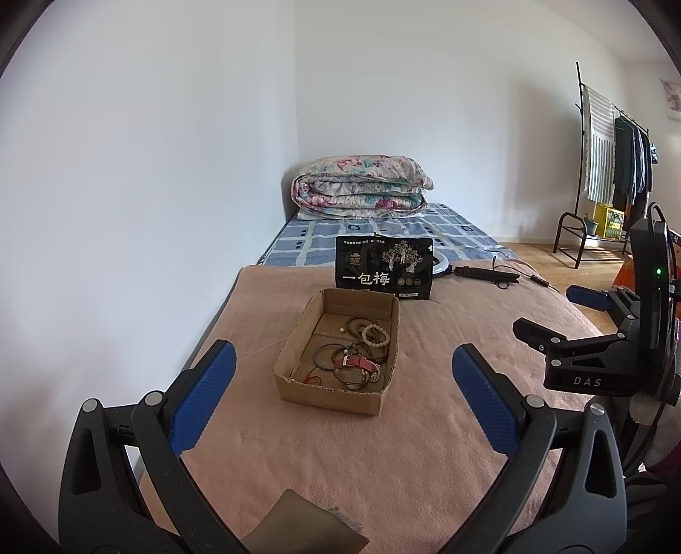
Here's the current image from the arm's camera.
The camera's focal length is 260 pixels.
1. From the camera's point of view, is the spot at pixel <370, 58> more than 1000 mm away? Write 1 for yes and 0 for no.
1
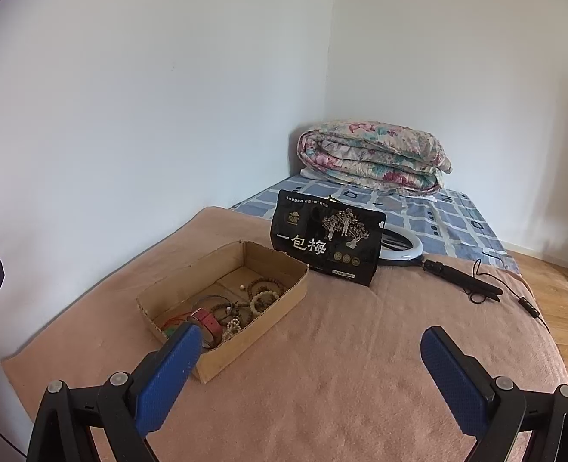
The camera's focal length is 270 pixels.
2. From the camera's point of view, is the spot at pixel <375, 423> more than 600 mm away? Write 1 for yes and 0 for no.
0
